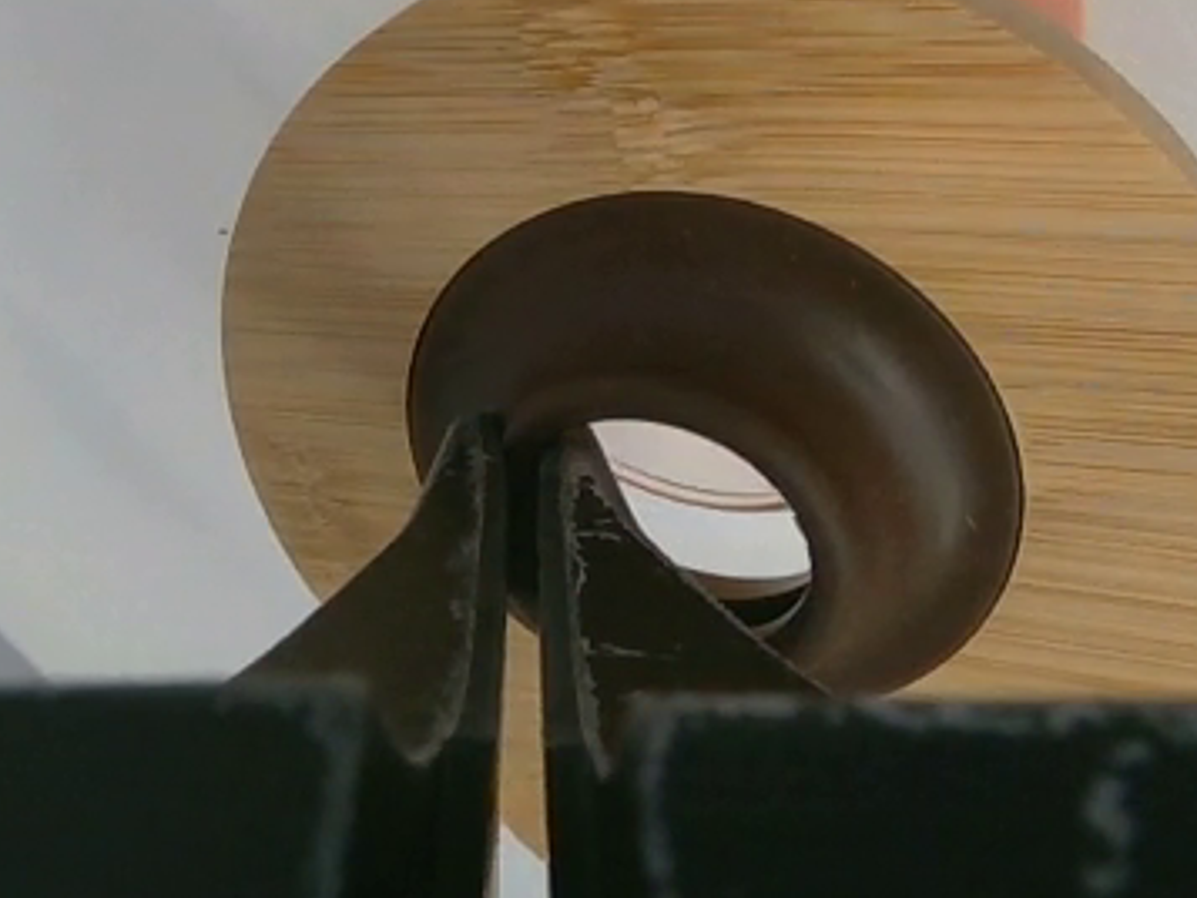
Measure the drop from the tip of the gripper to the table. 162 millimetres.
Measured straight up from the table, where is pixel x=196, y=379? 0 millimetres.
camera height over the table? 278 millimetres.
